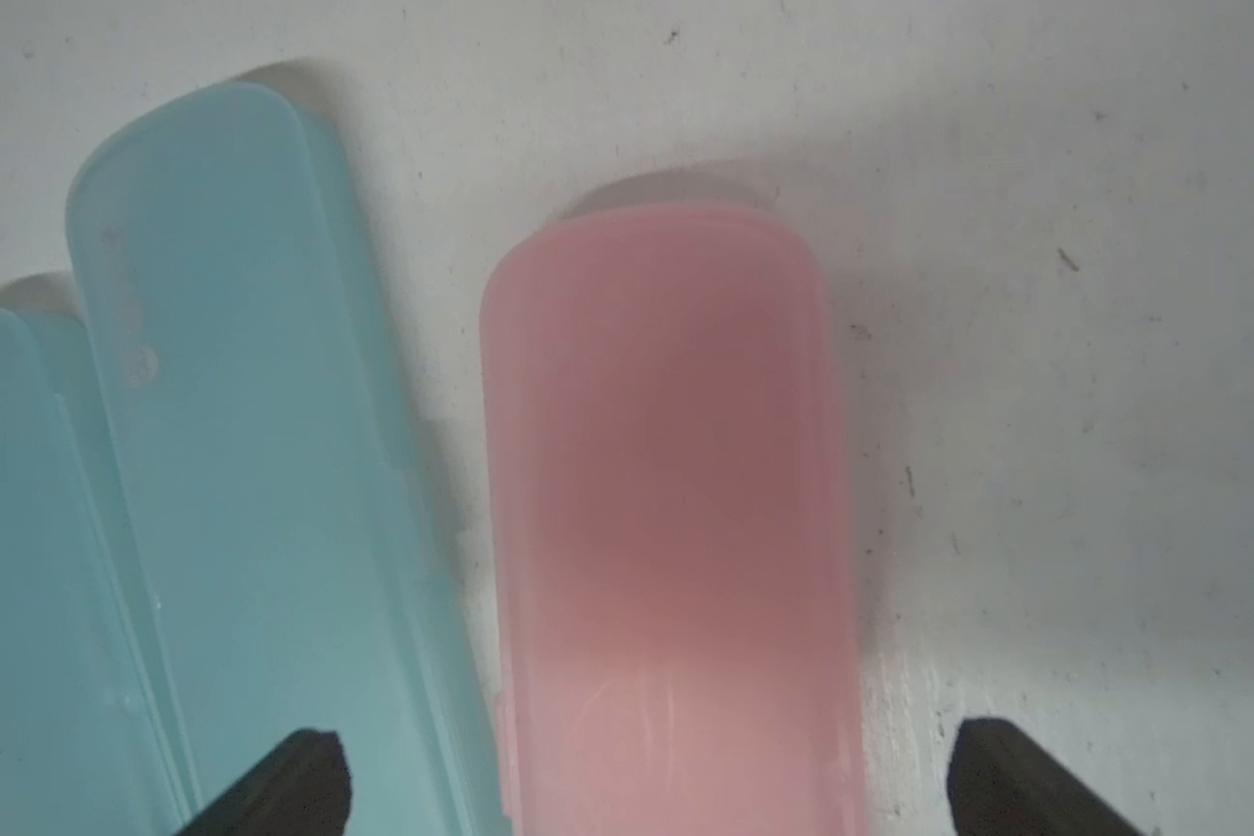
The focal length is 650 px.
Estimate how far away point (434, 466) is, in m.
0.163
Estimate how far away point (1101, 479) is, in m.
0.130
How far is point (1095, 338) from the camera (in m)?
0.129
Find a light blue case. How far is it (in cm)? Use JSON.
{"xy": [250, 380], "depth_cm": 15.8}
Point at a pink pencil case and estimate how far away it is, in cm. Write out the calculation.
Location: (664, 408)
Endpoints: (498, 581), (850, 563)
Apparent size = √((850 − 498)² + (581 − 563)²) = 352 px
Real size ≈ 7.6 cm
Distance from the camera = focal length × real size ÷ apparent size = 650 × 7.6 ÷ 352 = 14.0 cm
